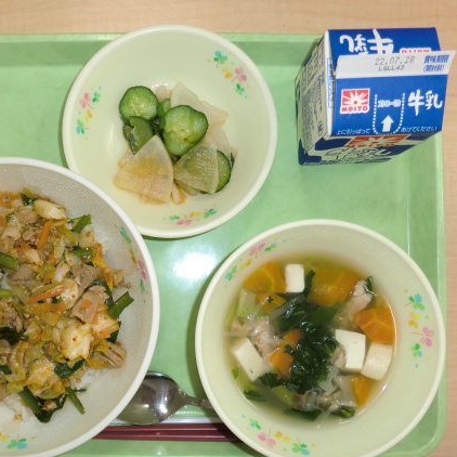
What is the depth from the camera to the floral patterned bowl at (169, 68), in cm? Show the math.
Opposite edges: (61, 131), (277, 131)
Physical span parallel to the image plane ≈ 12.9 cm
Span in the image = 277 - 61 = 216 px
Focal length ≈ 520 px
Depth = focal length × physical span / span in the image = 520 × 12.9 / 216 = 31.1 cm
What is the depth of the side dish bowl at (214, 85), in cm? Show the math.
Opposite edges: (61, 131), (277, 131)
Physical span parallel to the image plane ≈ 12.9 cm
Span in the image = 277 - 61 = 216 px
Depth = focal length × physical span / span in the image = 520 × 12.9 / 216 = 31.1 cm
